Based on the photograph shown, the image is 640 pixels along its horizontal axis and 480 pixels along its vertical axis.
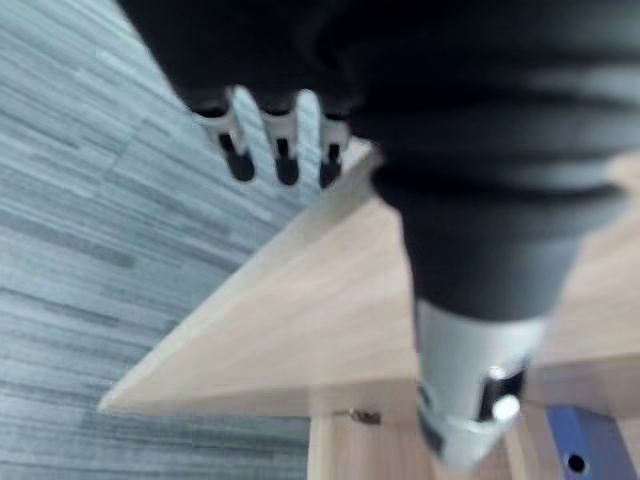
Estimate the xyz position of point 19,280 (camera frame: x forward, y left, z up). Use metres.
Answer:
(0.507, 0.518, -0.056)

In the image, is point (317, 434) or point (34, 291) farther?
point (317, 434)

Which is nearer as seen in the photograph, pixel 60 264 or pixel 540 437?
pixel 540 437

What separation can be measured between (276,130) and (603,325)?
24.6cm

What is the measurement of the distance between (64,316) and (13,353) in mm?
82

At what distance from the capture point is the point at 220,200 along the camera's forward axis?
83.3cm

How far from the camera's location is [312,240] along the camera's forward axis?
131 millimetres

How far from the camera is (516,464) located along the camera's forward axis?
36.1 centimetres

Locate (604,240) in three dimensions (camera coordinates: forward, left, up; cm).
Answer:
(12.7, -11.8, 0.3)

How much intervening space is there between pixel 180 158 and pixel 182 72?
0.85 meters

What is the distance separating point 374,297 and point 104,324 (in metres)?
0.59

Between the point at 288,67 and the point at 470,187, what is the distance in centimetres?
4.6

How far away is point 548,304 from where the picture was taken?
6.1 cm

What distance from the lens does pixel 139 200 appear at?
697mm

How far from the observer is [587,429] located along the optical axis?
0.42 metres

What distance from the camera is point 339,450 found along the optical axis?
0.63 metres

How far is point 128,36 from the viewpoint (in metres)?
0.89

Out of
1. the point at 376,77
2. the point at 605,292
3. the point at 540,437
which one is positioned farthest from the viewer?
the point at 540,437

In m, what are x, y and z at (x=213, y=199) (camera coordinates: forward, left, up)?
(0.821, 0.308, 0.131)

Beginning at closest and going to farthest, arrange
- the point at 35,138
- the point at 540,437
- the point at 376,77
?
the point at 376,77 < the point at 540,437 < the point at 35,138

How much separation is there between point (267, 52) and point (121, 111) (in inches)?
36.42

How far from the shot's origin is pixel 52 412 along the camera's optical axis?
46.1 centimetres

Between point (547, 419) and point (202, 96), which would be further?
point (547, 419)
